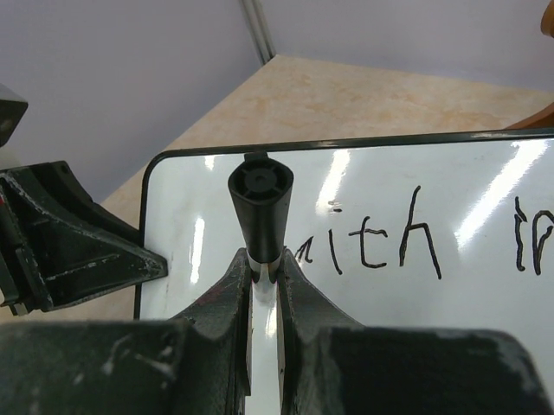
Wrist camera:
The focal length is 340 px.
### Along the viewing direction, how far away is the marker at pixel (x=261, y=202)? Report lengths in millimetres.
74

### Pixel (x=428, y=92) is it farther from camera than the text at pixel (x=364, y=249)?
Yes.

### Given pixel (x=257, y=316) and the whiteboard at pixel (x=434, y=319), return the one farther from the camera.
pixel (x=257, y=316)

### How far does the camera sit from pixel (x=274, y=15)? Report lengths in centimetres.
67.9

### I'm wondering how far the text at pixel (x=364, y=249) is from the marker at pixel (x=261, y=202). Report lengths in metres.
0.140

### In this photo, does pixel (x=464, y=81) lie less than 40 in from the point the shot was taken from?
Yes.

